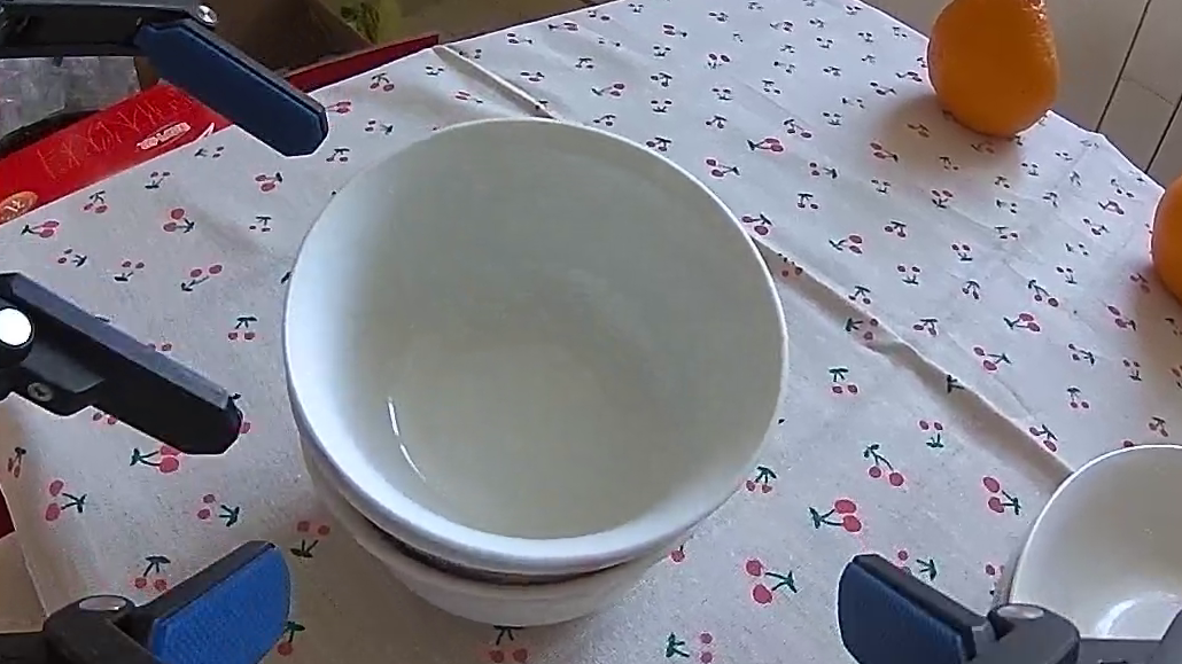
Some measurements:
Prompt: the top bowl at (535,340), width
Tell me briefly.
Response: Probably around 107 mm.

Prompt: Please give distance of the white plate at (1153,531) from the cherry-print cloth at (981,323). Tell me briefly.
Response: Approximately 124 mm.

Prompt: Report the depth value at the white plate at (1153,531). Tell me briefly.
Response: 237 mm.

